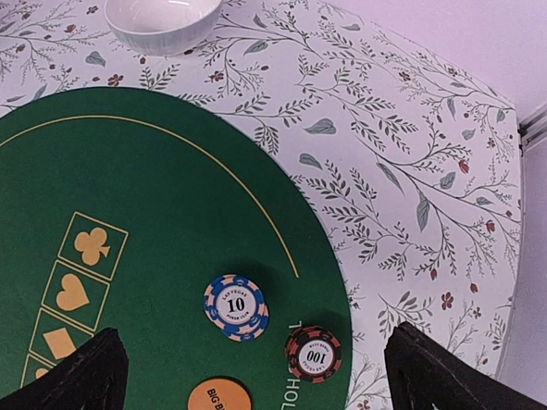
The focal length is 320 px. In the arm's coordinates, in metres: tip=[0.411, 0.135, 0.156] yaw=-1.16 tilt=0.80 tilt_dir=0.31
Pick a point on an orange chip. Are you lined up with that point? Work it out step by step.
Orange chip: pixel (215, 391)
Going straight down, the gripper lands at: (239, 322)
Gap right in the picture: about -0.019 m
Gap up in the picture: about -0.058 m
Picture right, in the arm's axes = (cos(yaw), sin(yaw)) = (cos(-1.16), sin(-1.16)) = (0.399, -0.917)
Picture up, in the arm's axes = (-sin(yaw), cos(yaw)) = (0.917, 0.399)
Move = gap right * picture right + gap up * picture up = -0.019 * (0.399, -0.917) + (-0.058) * (0.917, 0.399) = (-0.061, -0.006) m
Target = tip + move = (0.411, 0.135) + (-0.061, -0.006) = (0.350, 0.129) m
Distance to move = sqrt((-0.061)^2 + (-0.006)^2) = 0.061 m
Lined up (within 0.02 m)? 0.061 >= 0.02, so no
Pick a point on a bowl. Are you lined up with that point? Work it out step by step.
Bowl: pixel (165, 7)
Going straight down, the gripper lands at: (239, 322)
Gap right in the picture: about -0.081 m
Gap up in the picture: about 0.306 m
Picture right, in the arm's axes = (cos(yaw), sin(yaw)) = (cos(-1.16), sin(-1.16)) = (0.399, -0.917)
Picture up, in the arm's axes = (-sin(yaw), cos(yaw)) = (0.917, 0.399)
Move = gap right * picture right + gap up * picture up = -0.081 * (0.399, -0.917) + 0.306 * (0.917, 0.399) = (0.248, 0.196) m
Target = tip + move = (0.411, 0.135) + (0.248, 0.196) = (0.659, 0.331) m
Distance to move = sqrt(0.248^2 + 0.196^2) = 0.316 m
Lined up (within 0.02 m)? 0.316 >= 0.02, so no
